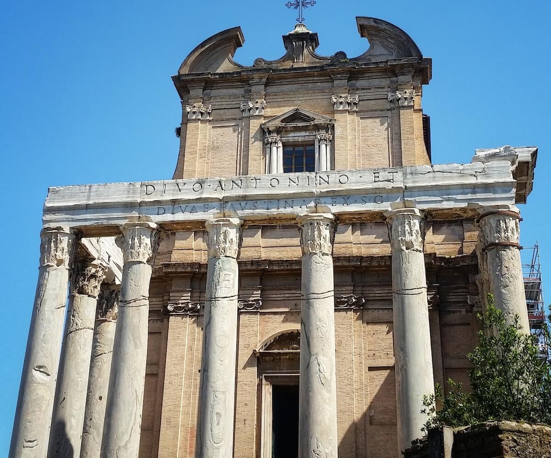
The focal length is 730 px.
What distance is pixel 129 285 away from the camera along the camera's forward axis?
788 inches

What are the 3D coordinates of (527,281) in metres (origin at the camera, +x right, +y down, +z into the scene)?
(11.19, 2.34, 32.59)

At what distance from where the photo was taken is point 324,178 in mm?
20734

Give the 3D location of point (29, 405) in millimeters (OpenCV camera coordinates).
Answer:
(-6380, 4572, 19000)

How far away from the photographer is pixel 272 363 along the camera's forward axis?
23.9m

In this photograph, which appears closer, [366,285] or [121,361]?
[121,361]

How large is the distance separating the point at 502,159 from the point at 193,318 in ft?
36.9

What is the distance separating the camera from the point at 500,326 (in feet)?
50.1

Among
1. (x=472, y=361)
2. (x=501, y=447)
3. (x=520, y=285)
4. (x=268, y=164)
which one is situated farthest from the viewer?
(x=268, y=164)

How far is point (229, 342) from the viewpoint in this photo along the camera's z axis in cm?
1916

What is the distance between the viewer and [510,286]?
18.6 m

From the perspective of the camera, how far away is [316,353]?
18469 millimetres

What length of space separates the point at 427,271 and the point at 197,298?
7.81 metres

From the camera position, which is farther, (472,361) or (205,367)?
(205,367)

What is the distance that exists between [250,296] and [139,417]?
705 cm

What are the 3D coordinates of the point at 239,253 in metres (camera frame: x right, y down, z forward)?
(-1.04, 0.71, 21.47)

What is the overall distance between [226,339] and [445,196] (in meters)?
7.05

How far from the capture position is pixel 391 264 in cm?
2050

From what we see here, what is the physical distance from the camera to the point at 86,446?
22.1 meters

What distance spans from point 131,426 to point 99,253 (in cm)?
665

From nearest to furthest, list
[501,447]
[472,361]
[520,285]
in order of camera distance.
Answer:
1. [501,447]
2. [472,361]
3. [520,285]

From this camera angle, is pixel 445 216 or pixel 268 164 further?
pixel 268 164

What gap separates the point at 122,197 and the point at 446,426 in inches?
509
